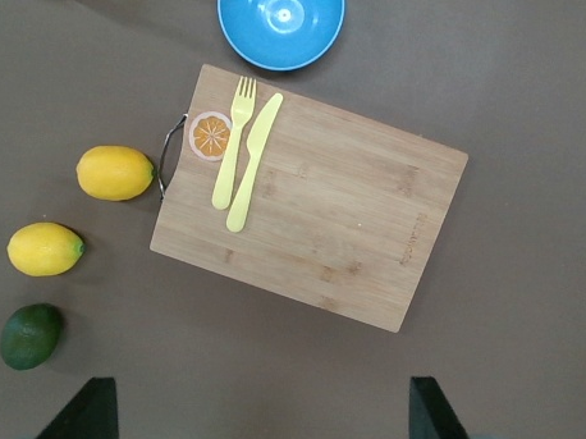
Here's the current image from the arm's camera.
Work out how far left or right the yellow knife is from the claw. 37 millimeters left
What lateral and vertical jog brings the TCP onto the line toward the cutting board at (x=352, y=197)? 77 millimeters right and 27 millimeters up
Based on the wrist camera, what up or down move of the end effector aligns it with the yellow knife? 92 millimeters up
